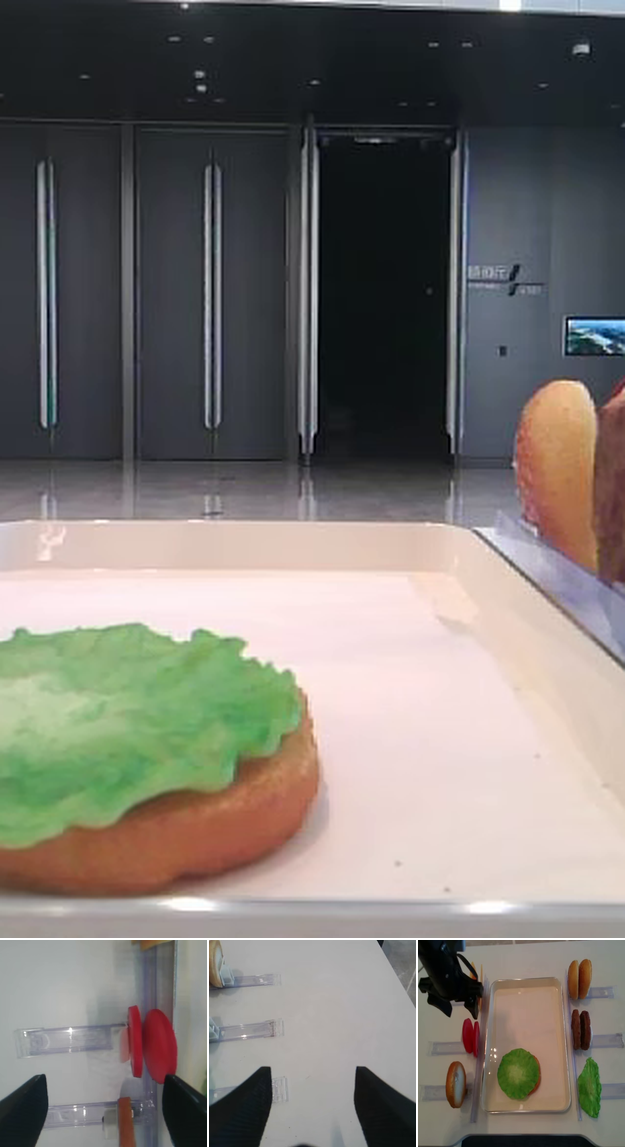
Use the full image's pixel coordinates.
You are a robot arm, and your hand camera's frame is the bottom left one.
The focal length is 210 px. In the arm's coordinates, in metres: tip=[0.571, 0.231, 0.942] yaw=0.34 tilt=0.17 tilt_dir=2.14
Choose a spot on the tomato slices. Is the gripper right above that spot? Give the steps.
Tomato slices: pixel (151, 1044)
Going straight down, the gripper lands at: (108, 1029)
Offset right in the image: about 0.045 m
Offset up in the image: about -0.003 m
Image right, in the arm's axes = (cos(yaw), sin(yaw)) = (cos(0.34), sin(0.34)) = (0.943, 0.333)
Image up, in the arm's axes = (-sin(yaw), cos(yaw)) = (-0.333, 0.943)
Move = offset right * image right + offset up * image up = 0.045 * (0.943, 0.333) + (-0.003) * (-0.333, 0.943) = (0.043, 0.012) m
New position = tip + move = (0.571, 0.231) + (0.043, 0.012) = (0.614, 0.243) m
Distance to move = sqrt(0.043^2 + 0.012^2) = 0.045 m
Lined up (within 0.02 m)? 0.045 >= 0.02, so no
